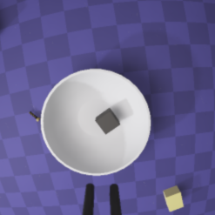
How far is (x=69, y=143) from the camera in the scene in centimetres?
31.1

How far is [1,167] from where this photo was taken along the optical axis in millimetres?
338

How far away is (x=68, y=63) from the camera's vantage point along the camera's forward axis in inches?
12.09

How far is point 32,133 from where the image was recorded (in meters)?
0.327

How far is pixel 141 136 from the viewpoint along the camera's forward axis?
11.34 inches

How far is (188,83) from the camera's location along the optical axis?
0.313m

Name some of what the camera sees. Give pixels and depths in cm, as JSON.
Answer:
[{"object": "block", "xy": [107, 121], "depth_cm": 29.1}, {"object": "bowl", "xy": [81, 130], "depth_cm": 32.2}]

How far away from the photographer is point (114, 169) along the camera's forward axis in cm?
28.5
